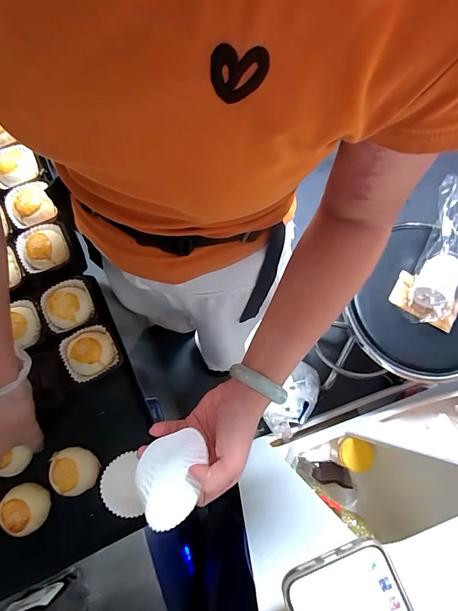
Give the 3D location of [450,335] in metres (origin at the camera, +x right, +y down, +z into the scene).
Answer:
(0.488, 0.065, 0.784)

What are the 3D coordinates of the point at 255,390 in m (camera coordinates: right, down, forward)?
(0.025, 0.078, 0.329)

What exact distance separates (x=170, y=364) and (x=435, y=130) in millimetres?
1180

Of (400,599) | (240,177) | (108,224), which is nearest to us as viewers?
(240,177)

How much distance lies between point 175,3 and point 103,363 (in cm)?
41.6

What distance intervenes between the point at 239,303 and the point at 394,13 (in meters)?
0.41

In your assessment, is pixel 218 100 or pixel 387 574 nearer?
pixel 218 100

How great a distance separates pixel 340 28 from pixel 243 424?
10.86 inches

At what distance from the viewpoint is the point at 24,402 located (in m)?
0.42

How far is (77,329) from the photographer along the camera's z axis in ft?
1.61

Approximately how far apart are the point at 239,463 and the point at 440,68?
0.29m

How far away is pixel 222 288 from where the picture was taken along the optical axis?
0.47m

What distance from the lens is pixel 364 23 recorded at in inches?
5.72

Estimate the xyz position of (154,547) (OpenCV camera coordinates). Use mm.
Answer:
(-100, 322, 474)

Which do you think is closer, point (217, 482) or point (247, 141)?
point (247, 141)

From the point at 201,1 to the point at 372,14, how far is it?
6.9cm

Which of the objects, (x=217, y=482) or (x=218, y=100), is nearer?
(x=218, y=100)

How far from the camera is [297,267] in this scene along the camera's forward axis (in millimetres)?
344

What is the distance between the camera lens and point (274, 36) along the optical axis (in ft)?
0.50

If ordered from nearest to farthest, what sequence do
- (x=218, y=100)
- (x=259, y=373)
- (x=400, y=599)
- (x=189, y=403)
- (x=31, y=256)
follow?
(x=218, y=100)
(x=400, y=599)
(x=259, y=373)
(x=31, y=256)
(x=189, y=403)

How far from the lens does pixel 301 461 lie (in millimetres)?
854

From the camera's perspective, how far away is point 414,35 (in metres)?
0.15

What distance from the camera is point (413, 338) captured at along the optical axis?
2.582 ft
